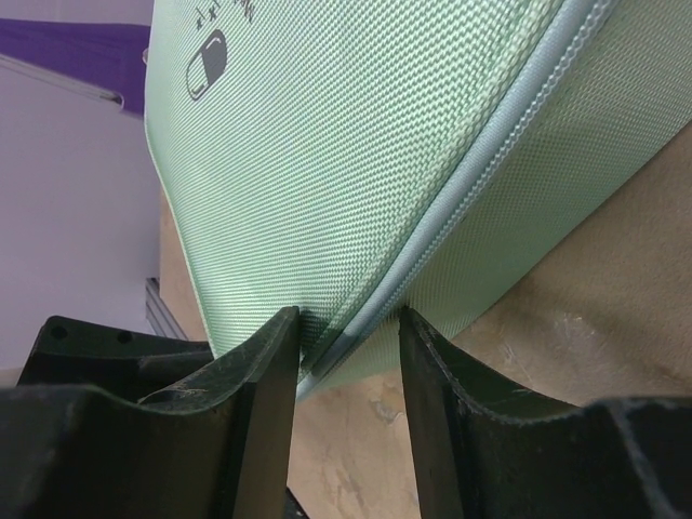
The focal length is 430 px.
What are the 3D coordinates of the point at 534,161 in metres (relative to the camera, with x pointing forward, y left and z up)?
(0.103, -0.044, 0.026)

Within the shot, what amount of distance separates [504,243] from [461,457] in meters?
0.084

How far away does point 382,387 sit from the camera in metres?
0.250

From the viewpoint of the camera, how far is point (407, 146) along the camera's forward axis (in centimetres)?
10.1

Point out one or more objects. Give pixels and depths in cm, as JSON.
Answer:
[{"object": "kit", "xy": [357, 141], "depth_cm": 11.2}]

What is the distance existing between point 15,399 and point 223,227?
155mm

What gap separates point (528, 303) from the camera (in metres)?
0.171

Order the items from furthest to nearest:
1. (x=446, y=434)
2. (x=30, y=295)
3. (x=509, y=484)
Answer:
(x=30, y=295) → (x=446, y=434) → (x=509, y=484)

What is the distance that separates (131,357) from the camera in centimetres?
22.4

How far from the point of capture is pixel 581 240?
15.3 centimetres

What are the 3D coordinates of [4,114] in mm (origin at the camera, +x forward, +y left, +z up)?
(556, 462, 201)

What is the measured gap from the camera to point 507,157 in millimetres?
91

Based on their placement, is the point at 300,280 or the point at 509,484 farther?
the point at 300,280

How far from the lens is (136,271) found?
721mm

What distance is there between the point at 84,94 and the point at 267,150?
43.9cm

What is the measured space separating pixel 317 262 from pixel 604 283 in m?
0.100

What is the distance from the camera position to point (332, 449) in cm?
29.9

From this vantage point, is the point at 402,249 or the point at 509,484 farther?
the point at 402,249
